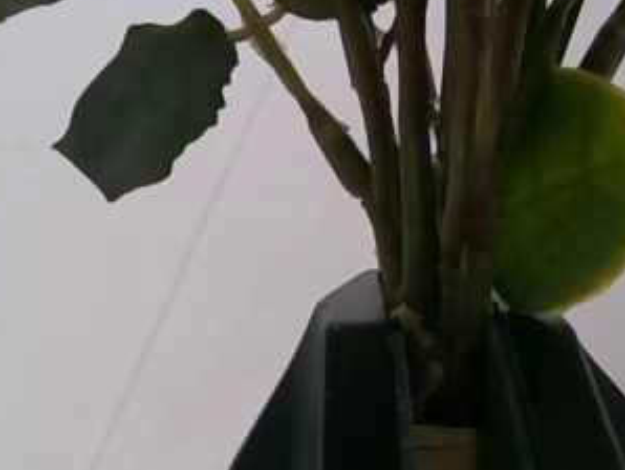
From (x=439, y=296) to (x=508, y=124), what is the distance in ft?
0.061

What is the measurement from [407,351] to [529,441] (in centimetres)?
1.8

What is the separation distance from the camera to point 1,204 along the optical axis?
0.517 meters

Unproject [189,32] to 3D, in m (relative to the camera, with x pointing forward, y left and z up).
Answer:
(0.105, 0.015, 0.026)

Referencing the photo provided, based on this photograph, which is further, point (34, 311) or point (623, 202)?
point (34, 311)

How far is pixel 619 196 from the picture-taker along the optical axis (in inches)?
3.14

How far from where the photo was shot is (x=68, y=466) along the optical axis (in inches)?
24.29

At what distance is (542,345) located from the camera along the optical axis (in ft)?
0.263

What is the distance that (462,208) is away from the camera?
8.0 cm

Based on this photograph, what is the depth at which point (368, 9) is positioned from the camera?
0.085m

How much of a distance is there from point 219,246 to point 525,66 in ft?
1.842

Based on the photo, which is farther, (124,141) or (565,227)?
(124,141)

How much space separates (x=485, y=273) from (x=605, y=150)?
17 millimetres

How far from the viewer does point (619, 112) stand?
81 millimetres

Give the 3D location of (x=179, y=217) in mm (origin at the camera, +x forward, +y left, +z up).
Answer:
(603, 96, 12)

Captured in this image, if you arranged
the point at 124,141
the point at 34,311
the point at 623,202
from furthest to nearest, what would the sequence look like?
the point at 34,311 → the point at 124,141 → the point at 623,202

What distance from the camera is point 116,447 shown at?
640 millimetres

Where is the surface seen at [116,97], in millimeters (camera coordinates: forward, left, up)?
(105, 25, 17)

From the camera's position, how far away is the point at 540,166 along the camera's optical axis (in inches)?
3.22

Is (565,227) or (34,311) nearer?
(565,227)

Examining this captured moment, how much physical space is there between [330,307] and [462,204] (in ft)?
0.059

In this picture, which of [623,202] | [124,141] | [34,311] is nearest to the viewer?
[623,202]
